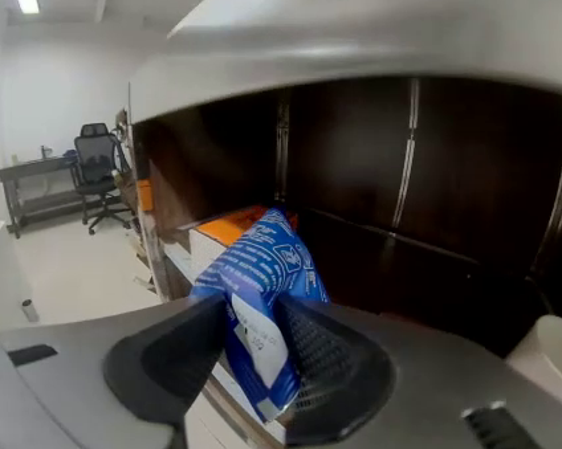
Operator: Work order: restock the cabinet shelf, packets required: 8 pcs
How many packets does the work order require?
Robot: The work order requires 8 pcs.
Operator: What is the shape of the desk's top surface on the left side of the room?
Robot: The desk's top is a flat, long rectangle.
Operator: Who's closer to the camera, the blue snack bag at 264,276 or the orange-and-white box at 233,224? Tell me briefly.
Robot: The blue snack bag.
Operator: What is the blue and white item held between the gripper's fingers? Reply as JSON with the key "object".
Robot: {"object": "plastic packet"}
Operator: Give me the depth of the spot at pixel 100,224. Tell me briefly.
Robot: Maybe 182.3 cm.
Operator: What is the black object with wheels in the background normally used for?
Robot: Sitting at a desk
